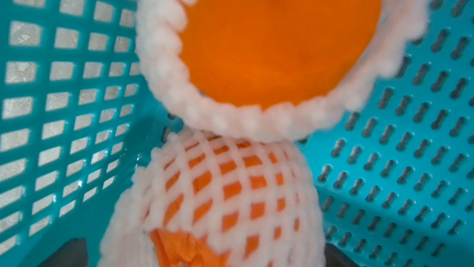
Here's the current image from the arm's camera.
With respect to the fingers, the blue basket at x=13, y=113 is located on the left.
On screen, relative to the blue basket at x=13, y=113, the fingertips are lower.
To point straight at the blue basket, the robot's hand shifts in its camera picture up.
